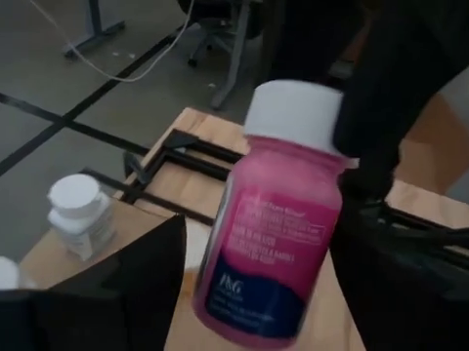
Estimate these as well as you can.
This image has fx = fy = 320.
Assuming they are the same real size, which would fill more of this camera's frame, the white bottle at (80, 214) or the pink bottle at (282, 200)?
the pink bottle
If this image were shown on a transparent display and viewed from its front, is the white bottle at (80, 214) to the left or right of the pink bottle at (282, 200)?
left
If you trim the photo inward from its left edge, which gets cut off first, the pink bottle at (282, 200) or the white bottle at (80, 214)?
the white bottle
If this photo were converted to a disparity image with closer points shown lighter, which would be lighter, the white bottle at (80, 214) or the pink bottle at (282, 200)?
the pink bottle
